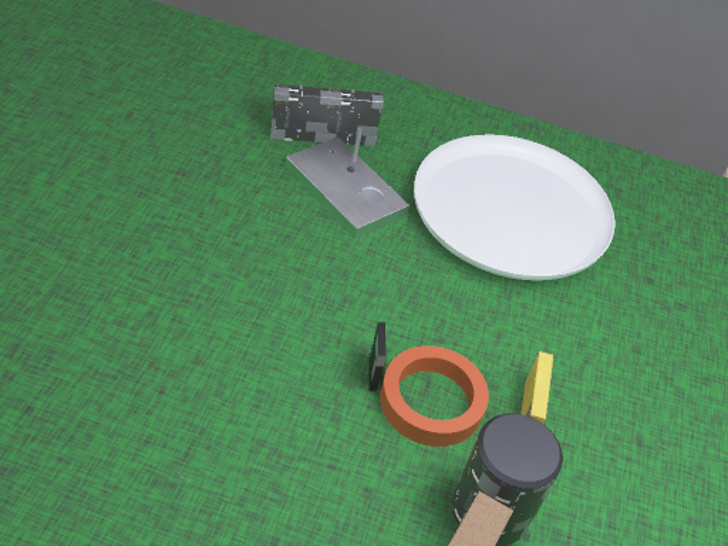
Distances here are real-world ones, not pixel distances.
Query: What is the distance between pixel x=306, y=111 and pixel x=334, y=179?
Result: 10.0cm
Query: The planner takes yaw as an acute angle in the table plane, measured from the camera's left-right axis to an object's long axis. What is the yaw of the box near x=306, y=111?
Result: 4 deg
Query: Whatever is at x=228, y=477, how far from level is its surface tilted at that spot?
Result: 0 deg
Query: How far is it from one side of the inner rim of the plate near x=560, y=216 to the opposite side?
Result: 24.2cm
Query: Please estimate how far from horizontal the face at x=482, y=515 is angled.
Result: 0 deg
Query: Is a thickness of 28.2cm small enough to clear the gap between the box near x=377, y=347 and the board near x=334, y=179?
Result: no
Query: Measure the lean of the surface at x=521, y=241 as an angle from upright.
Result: 90 deg
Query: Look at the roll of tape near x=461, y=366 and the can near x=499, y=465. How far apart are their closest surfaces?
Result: 3.9cm
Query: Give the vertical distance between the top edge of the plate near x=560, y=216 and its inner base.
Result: 2.0cm
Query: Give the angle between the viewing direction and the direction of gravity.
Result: 44 deg
